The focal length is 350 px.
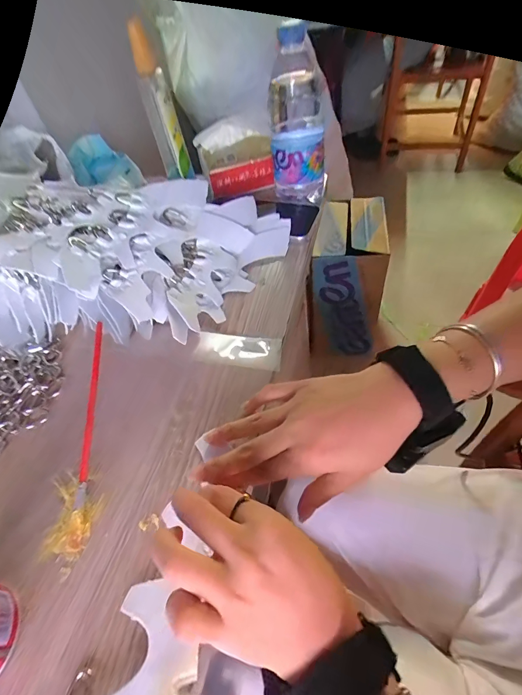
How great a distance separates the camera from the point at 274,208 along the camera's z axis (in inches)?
20.01

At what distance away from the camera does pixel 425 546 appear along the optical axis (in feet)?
1.209

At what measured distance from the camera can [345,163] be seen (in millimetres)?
977

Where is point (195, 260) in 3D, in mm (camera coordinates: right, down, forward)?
(-78, -103, 414)

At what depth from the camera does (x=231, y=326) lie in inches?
14.78

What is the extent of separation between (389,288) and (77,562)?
1.088 meters

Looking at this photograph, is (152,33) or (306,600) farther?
(152,33)

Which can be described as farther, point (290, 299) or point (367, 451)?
point (290, 299)

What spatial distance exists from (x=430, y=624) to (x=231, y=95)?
1.131 m

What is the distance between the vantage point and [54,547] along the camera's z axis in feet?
0.829

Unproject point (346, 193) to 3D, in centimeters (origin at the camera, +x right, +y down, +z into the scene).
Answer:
(26.7, -47.9, 107.5)

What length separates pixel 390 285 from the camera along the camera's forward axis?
3.687 feet

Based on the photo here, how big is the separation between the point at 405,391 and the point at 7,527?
1.044 feet

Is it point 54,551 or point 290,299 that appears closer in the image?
point 54,551

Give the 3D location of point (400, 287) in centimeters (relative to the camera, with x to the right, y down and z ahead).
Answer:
(45.6, -19.7, 113.2)

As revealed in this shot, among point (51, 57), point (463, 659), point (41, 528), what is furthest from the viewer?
point (51, 57)

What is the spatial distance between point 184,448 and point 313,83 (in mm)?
422

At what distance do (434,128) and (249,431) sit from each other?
128.4 centimetres

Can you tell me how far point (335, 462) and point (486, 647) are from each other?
27.2 cm

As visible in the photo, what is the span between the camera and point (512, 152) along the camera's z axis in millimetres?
1180

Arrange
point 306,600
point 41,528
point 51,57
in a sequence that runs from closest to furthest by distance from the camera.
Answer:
point 306,600 < point 41,528 < point 51,57

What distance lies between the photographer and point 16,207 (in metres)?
0.401

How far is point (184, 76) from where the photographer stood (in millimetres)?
957
